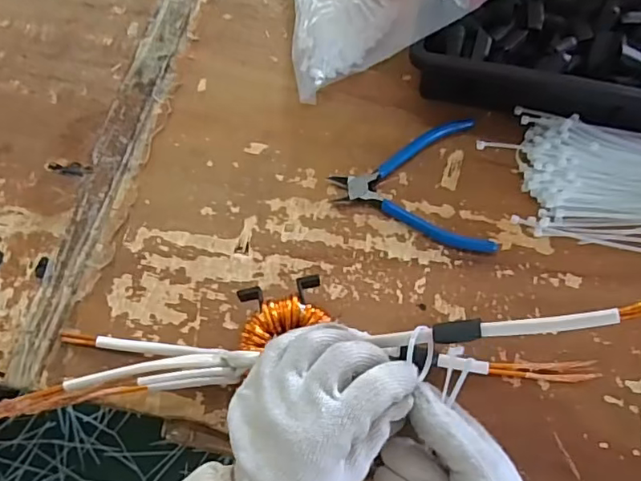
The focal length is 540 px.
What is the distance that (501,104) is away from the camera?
49.9 centimetres

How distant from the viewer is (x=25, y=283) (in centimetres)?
45.6

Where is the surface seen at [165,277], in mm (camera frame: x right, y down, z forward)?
(-130, 33, 460)

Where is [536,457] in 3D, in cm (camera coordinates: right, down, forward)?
(16.4, 16.4, 38.7)

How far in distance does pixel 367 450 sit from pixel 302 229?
0.214 m

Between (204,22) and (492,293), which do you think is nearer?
(492,293)

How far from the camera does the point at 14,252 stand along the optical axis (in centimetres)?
46.9

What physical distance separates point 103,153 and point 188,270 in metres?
0.142

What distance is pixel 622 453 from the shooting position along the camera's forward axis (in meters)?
0.383

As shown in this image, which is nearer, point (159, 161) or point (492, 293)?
point (492, 293)

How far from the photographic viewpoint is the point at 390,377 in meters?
0.304

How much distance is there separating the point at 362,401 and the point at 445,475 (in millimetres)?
93

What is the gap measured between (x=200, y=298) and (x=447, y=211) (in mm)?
225

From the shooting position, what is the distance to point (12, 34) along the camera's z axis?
0.581m

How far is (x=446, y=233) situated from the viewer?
1.526ft

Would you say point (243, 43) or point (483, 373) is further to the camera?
point (243, 43)

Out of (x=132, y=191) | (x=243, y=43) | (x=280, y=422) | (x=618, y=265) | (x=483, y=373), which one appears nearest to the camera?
(x=280, y=422)

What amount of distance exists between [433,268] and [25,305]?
0.338 meters

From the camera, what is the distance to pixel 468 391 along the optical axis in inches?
15.94

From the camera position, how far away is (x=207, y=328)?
44.0 cm

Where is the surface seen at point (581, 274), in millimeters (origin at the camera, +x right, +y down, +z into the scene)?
(220, 30, 446)

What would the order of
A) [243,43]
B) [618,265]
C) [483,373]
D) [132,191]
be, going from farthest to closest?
[243,43] > [132,191] > [618,265] > [483,373]

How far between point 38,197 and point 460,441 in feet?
1.343
